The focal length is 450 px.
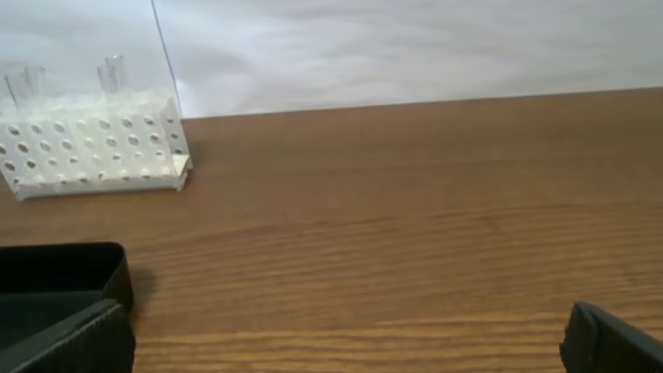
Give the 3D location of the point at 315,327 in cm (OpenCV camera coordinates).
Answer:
(-1.1, 9.9, 31.4)

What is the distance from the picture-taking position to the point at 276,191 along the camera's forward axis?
18.33 inches

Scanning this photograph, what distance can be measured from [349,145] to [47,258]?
326 millimetres

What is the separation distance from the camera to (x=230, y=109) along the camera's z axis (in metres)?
0.640

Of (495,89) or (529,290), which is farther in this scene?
(495,89)

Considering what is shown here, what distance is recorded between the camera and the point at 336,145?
545 mm

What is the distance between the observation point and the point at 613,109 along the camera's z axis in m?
0.575

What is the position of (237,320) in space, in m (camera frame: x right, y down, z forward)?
(-0.068, 0.097, 0.326)

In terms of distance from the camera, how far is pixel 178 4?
0.561 meters

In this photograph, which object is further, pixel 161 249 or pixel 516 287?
pixel 161 249

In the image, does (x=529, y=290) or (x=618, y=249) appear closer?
(x=529, y=290)

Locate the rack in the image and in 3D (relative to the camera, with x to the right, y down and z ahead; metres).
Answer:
(85, 144), at (-0.245, -0.042, 0.455)

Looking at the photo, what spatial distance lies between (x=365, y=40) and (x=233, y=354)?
433 mm

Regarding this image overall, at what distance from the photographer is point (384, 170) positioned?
1.597 feet

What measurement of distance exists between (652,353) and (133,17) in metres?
0.628

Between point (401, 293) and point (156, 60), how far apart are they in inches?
18.05

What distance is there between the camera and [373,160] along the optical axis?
1.660ft

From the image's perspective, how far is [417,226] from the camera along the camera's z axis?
40.2 centimetres
